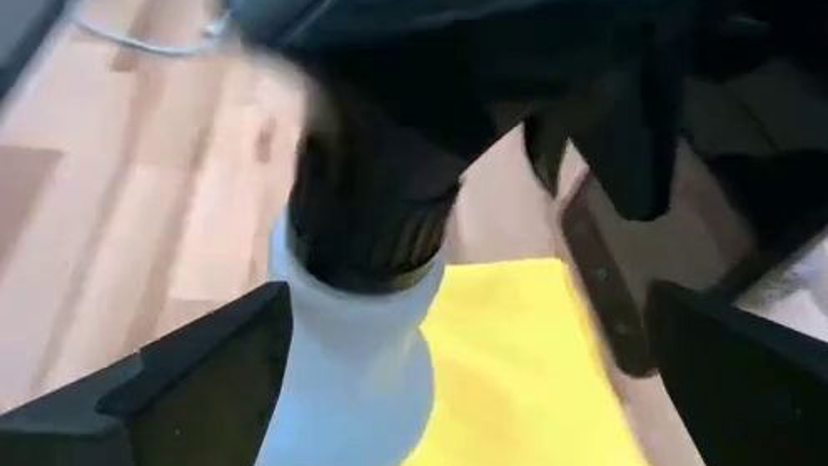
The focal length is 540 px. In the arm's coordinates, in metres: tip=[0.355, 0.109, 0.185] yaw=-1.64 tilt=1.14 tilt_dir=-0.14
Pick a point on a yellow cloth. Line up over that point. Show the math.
Yellow cloth: pixel (530, 448)
Going straight down, the gripper lands: below the image
Offset right in the image: about 0.077 m
Offset up in the image: about 0.049 m
Image right, in the arm's axes = (cos(yaw), sin(yaw)) = (cos(-1.64), sin(-1.64)) = (-0.069, -0.998)
Image up, in the arm's axes = (-sin(yaw), cos(yaw)) = (0.998, -0.069)
Move = offset right * image right + offset up * image up = 0.077 * (-0.069, -0.998) + 0.049 * (0.998, -0.069) = (0.044, -0.080) m
Goal = tip + move = (0.355, 0.109) + (0.044, -0.080) = (0.399, 0.029) m
Length of the move = sqrt(0.044^2 + (-0.080)^2) = 0.091 m
Lined up to begin with (within 0.02 m)? 0.091 >= 0.02, so no
